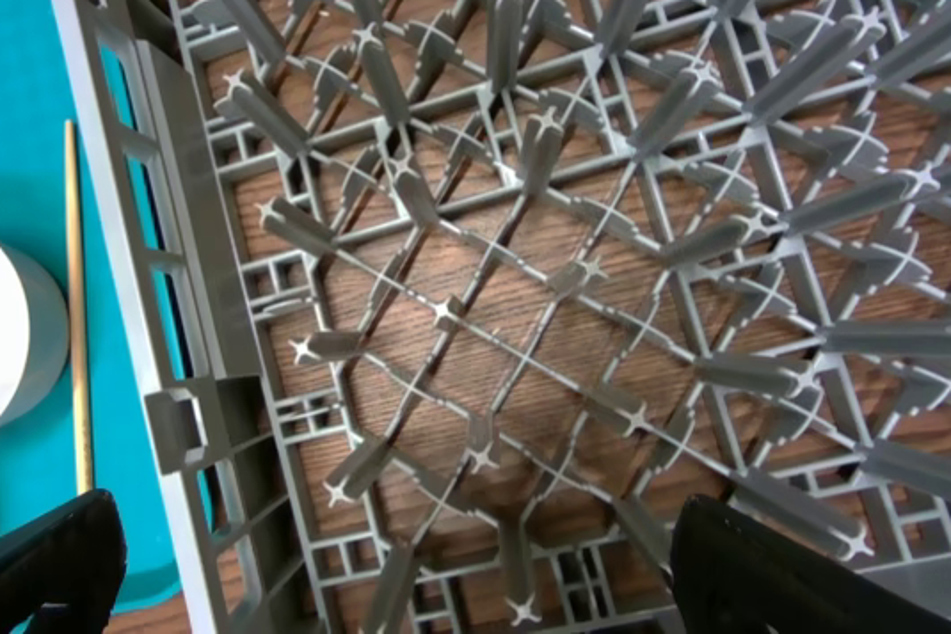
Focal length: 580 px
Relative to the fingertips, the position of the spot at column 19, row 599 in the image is lower.
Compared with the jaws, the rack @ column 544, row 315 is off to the right.
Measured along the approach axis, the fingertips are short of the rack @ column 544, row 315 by 7.0 in.
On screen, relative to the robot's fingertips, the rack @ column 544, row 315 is higher.
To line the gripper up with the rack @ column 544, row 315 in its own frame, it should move 2.8 in to the right and 1.8 in down.
